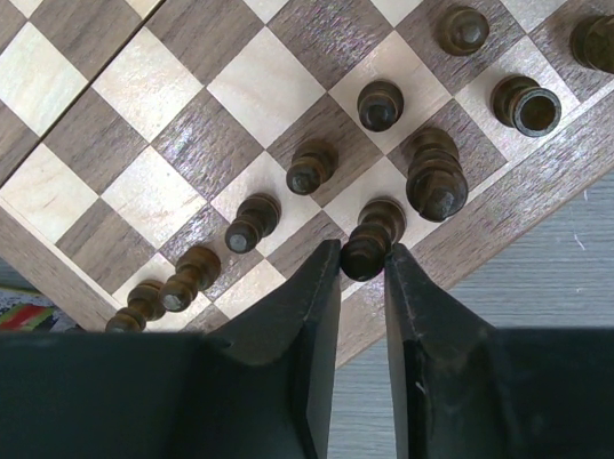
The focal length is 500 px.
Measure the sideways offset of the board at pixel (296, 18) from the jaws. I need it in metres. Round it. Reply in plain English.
Laterally, the board at pixel (296, 18) lies away from the gripper tips by 0.02 metres left.
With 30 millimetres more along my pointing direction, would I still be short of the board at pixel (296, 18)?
yes
